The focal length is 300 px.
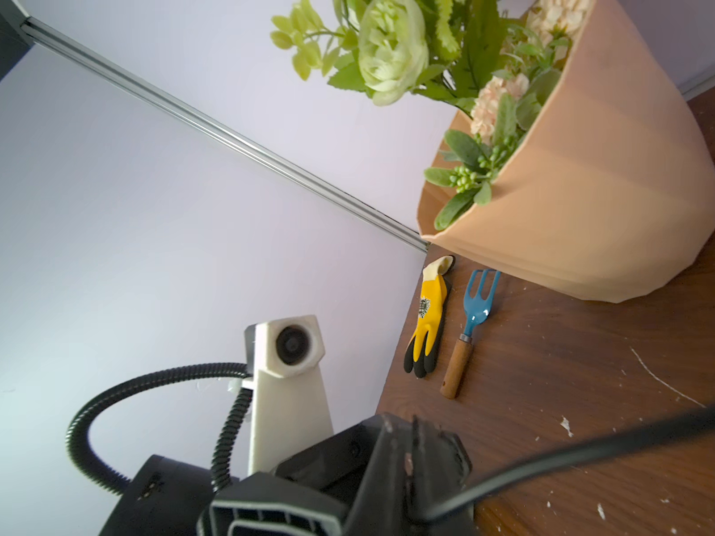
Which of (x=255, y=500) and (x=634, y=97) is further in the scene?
(x=634, y=97)

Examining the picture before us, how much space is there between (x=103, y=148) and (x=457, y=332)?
0.803 meters

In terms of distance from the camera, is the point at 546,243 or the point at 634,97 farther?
the point at 546,243

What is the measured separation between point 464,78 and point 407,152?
0.379 m

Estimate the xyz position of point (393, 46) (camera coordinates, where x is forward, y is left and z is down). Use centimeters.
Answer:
(18.0, -2.3, -12.5)

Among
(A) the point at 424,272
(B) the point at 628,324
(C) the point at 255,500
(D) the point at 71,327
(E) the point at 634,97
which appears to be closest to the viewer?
(C) the point at 255,500

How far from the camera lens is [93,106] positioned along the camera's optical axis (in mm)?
722

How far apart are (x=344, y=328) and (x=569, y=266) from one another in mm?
593

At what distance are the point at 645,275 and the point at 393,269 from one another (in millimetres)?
622

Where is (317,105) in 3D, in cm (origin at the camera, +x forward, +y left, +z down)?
(57.6, 6.9, -28.2)

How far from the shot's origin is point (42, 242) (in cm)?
65.9

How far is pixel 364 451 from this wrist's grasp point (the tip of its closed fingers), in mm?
90

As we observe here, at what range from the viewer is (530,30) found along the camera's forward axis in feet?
0.571

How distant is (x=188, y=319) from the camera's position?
688 millimetres

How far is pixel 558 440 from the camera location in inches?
9.72

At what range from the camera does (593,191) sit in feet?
0.537

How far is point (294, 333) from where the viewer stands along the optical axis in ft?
0.623

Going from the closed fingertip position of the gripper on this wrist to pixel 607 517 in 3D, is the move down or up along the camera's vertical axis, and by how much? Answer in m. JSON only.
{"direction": "down", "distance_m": 0.116}

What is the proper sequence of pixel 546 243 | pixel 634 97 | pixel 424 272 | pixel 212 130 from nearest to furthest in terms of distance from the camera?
pixel 634 97 → pixel 546 243 → pixel 424 272 → pixel 212 130

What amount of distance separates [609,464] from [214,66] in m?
0.782

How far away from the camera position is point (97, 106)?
72.3cm

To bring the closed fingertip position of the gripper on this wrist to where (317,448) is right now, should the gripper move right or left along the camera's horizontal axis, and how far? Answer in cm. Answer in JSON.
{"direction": "left", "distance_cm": 3.4}

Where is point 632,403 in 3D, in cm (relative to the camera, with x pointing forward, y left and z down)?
(20.1, -20.8, 9.6)

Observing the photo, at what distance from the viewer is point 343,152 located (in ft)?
2.182

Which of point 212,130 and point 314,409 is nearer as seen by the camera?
point 314,409

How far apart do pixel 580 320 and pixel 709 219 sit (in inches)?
4.88

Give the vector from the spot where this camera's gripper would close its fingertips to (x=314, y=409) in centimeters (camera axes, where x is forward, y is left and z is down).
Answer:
(9.5, 3.9, 2.9)
